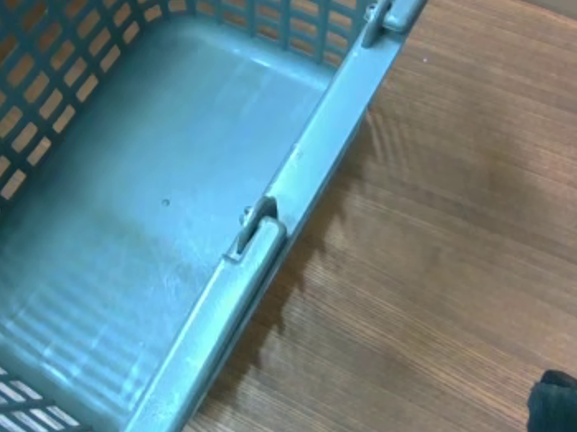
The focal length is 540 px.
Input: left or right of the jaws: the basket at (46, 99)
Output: left
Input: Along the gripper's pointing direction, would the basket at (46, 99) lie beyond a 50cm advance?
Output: nope
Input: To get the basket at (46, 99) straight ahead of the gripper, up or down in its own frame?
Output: down
